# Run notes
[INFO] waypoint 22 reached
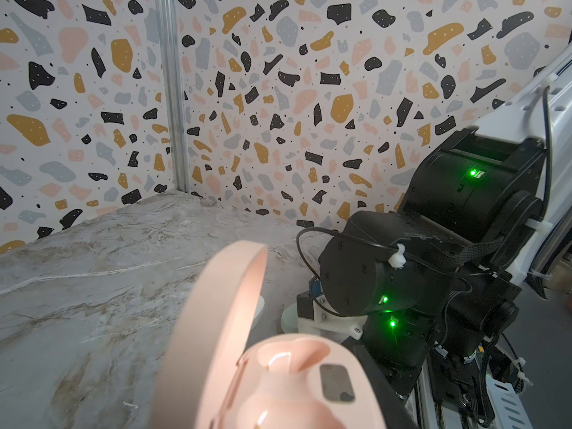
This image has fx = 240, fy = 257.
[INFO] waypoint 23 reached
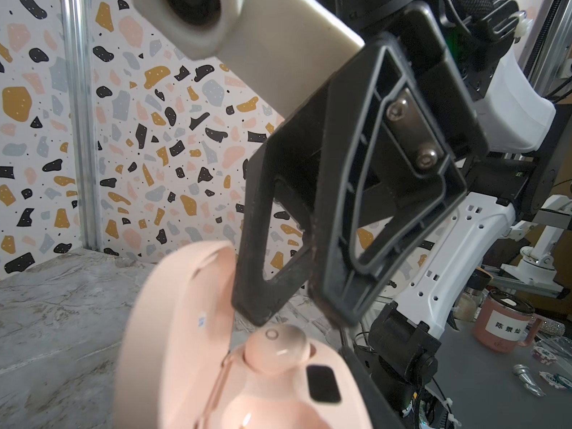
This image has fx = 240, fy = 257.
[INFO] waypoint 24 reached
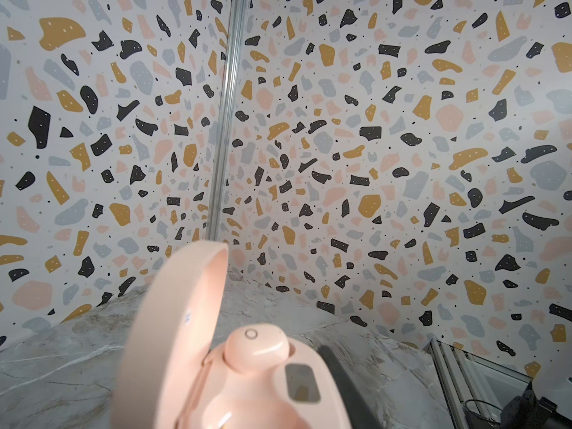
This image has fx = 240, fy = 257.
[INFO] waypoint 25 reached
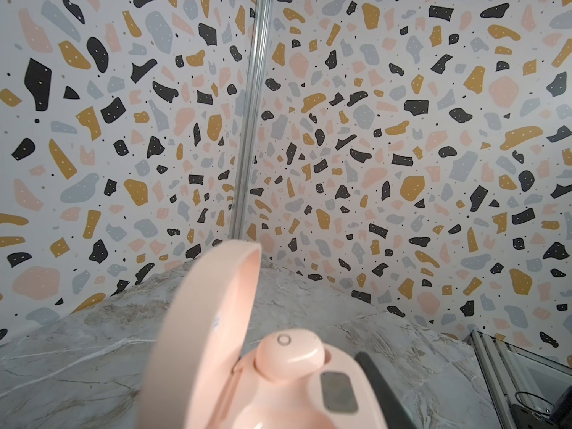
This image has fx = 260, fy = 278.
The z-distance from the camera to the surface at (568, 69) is 502 mm.
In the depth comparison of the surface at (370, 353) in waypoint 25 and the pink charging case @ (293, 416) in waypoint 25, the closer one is the pink charging case @ (293, 416) in waypoint 25.
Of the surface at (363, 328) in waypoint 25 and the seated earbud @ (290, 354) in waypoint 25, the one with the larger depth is the surface at (363, 328) in waypoint 25.
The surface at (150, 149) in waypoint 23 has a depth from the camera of 660 mm.
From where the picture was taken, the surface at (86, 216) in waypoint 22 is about 601 mm away.
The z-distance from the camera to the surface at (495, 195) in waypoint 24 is 615 mm.
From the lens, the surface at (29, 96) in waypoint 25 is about 365 mm away.
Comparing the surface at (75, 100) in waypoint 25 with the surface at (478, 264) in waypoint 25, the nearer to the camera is the surface at (75, 100) in waypoint 25.
